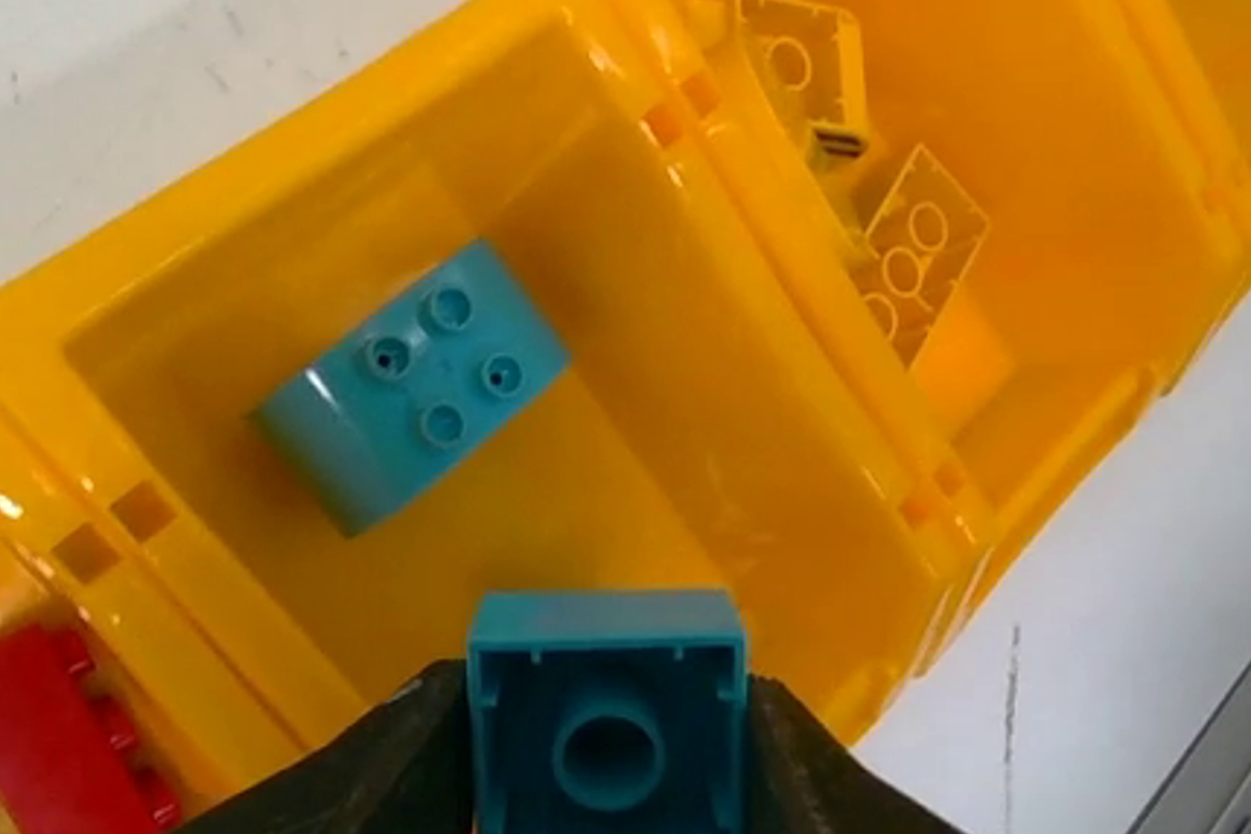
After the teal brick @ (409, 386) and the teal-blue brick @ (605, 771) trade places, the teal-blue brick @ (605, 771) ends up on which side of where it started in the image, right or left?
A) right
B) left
B

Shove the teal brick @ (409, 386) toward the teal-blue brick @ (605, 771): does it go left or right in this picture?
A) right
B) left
A

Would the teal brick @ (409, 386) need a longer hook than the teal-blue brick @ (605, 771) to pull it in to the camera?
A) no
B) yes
B

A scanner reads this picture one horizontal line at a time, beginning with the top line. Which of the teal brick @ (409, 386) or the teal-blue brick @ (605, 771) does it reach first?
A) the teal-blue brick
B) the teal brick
B

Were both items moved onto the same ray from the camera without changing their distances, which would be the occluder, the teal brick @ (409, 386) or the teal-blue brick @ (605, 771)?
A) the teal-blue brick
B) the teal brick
A

